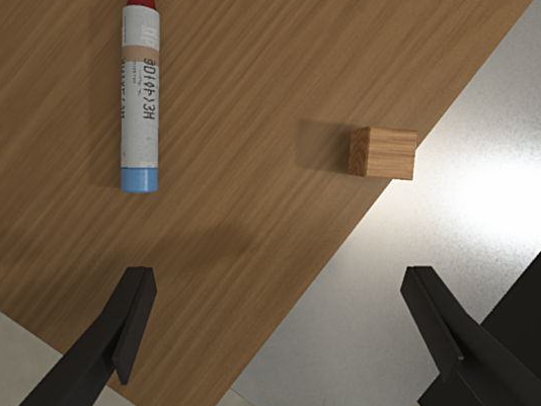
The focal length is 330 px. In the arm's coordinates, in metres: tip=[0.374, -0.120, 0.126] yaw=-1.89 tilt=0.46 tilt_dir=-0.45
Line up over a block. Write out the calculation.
Block: pixel (382, 153)
Spot straight below the gripper: (266, 245)
Offset right in the picture ~ 0.056 m
Offset up in the picture ~ 0.053 m
Picture right, in the arm's axes = (cos(yaw), sin(yaw)) = (cos(-1.89), sin(-1.89)) = (-0.314, -0.949)
Picture up, in the arm's axes = (-sin(yaw), cos(yaw)) = (0.949, -0.314)
Move = offset right * picture right + offset up * picture up = 0.056 * (-0.314, -0.949) + 0.053 * (0.949, -0.314) = (0.033, -0.070) m
Target = tip + move = (0.374, -0.120) + (0.033, -0.070) = (0.407, -0.190) m
Length of the move = sqrt(0.033**2 + (-0.070)**2) = 0.077 m
Lined up already (within 0.02 m)? 0.077 >= 0.02, so no
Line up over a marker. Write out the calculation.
Marker: pixel (140, 83)
Spot straight below the gripper: (266, 245)
Offset right in the picture ~ -0.066 m
Offset up in the picture ~ 0.089 m
Picture right, in the arm's axes = (cos(yaw), sin(yaw)) = (cos(-1.89), sin(-1.89)) = (-0.314, -0.949)
Picture up, in the arm's axes = (-sin(yaw), cos(yaw)) = (0.949, -0.314)
Move = offset right * picture right + offset up * picture up = -0.066 * (-0.314, -0.949) + 0.089 * (0.949, -0.314) = (0.105, 0.035) m
Target = tip + move = (0.374, -0.120) + (0.105, 0.035) = (0.479, -0.085) m
Length of the move = sqrt(0.105**2 + 0.035**2) = 0.111 m
Lined up already (within 0.02 m)? 0.111 >= 0.02, so no
